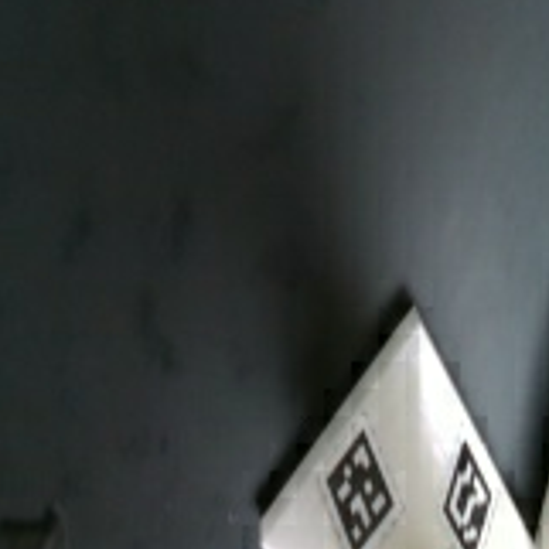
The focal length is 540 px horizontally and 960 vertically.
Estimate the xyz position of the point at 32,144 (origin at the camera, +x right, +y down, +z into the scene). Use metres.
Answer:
(-0.092, -0.028, 0.206)

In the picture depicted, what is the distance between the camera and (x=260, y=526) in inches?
9.47

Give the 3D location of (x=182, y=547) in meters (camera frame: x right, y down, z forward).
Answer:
(-0.041, 0.069, 0.242)

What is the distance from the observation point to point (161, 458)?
233mm

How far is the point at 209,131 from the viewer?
0.206 m

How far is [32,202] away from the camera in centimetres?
21.0

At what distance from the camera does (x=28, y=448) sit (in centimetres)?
23.1

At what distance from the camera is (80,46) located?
0.199m

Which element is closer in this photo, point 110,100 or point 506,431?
point 110,100

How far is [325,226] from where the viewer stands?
21.4 centimetres

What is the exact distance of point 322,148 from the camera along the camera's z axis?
0.682ft

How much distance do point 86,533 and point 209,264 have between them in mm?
91

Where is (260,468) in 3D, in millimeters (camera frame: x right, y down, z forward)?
(-6, 48, 235)

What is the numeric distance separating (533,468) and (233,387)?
13.3cm

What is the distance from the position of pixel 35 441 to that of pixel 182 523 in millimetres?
65

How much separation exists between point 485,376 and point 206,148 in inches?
5.05

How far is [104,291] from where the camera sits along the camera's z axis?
0.715ft

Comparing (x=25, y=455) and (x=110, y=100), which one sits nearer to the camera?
(x=110, y=100)

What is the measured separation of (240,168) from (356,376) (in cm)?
7.0

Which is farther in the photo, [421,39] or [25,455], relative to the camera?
[25,455]

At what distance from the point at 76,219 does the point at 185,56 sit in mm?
57
